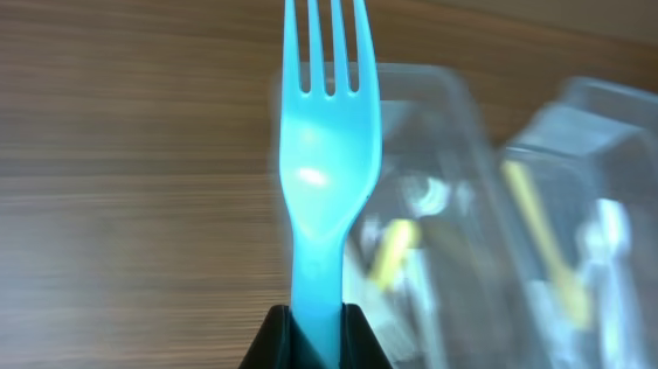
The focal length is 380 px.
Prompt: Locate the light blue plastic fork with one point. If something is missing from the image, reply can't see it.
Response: [321, 153]

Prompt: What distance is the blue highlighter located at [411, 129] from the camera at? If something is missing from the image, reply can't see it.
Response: can't see it

